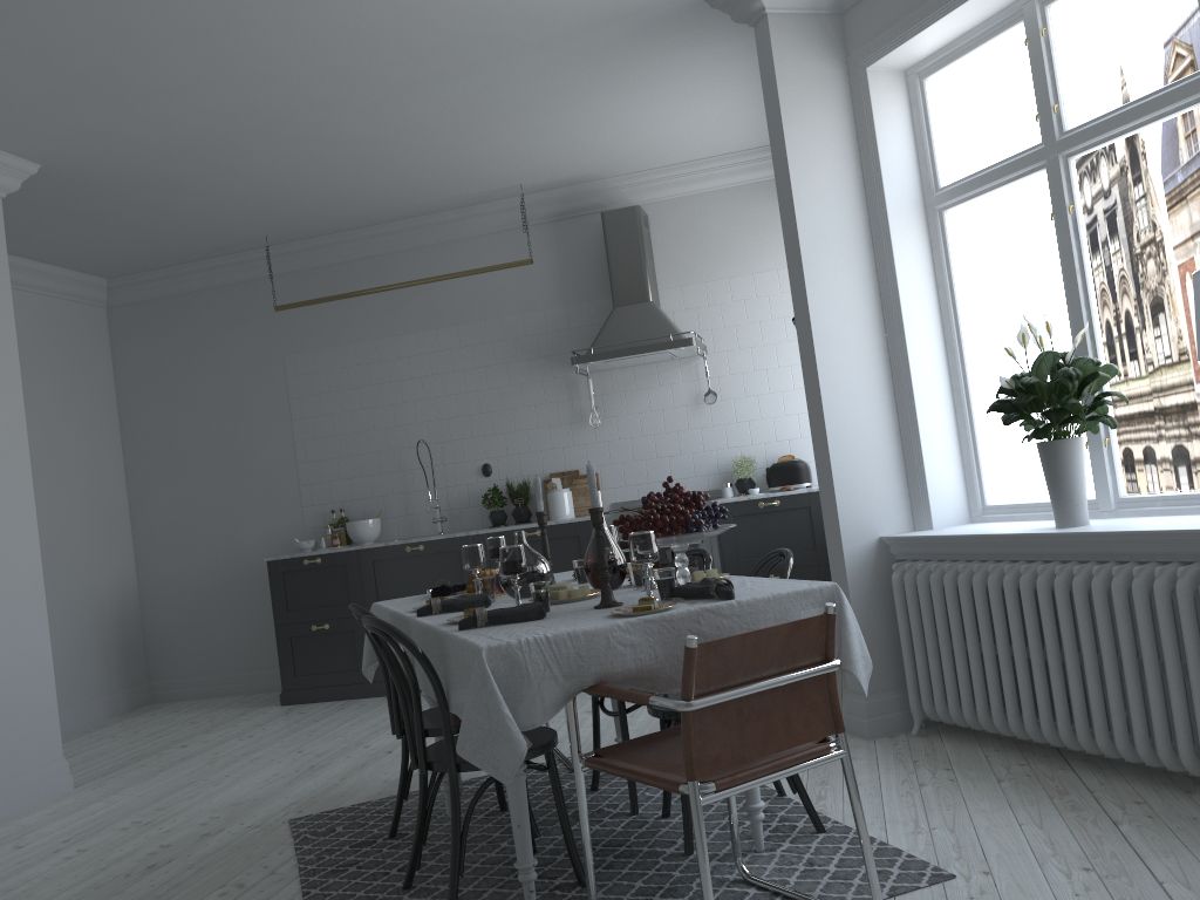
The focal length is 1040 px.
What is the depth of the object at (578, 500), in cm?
734.9
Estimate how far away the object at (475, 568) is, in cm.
382.8
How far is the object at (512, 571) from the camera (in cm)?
326.0
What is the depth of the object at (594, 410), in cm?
731.0
